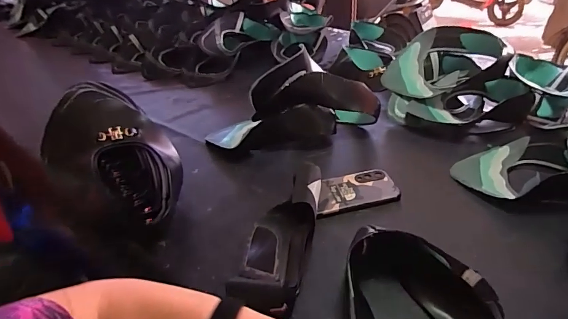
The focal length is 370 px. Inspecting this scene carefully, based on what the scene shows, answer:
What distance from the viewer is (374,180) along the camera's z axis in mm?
614

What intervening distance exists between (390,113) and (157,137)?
0.461 m

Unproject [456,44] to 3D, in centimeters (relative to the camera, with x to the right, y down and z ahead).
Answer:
(37.6, -25.0, 78.4)

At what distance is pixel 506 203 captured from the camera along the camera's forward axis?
547mm

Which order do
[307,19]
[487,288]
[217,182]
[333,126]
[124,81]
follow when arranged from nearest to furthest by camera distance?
[487,288]
[217,182]
[333,126]
[124,81]
[307,19]

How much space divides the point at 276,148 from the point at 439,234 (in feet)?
1.113

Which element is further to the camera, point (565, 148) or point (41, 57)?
point (41, 57)

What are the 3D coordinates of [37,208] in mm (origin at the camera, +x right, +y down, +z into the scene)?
(-682, 137, 1081)

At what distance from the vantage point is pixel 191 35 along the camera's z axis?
1.167m

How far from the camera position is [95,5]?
1.522 m

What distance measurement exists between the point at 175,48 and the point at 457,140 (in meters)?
0.857

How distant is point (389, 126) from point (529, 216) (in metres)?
0.318

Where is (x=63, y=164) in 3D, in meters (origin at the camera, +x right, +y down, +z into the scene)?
(-0.333, 0.009, 0.591)

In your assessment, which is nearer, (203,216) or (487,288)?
(487,288)

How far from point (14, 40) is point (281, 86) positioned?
1.319 meters

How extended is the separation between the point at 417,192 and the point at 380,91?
0.320 metres

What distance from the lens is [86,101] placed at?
2.107 ft

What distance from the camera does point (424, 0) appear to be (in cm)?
247.4

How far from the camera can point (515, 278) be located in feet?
1.439

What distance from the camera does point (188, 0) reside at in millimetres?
1362

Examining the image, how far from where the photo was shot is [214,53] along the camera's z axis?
3.595 feet

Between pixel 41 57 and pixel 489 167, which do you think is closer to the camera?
pixel 489 167

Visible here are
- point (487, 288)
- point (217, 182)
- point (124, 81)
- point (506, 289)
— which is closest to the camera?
point (487, 288)
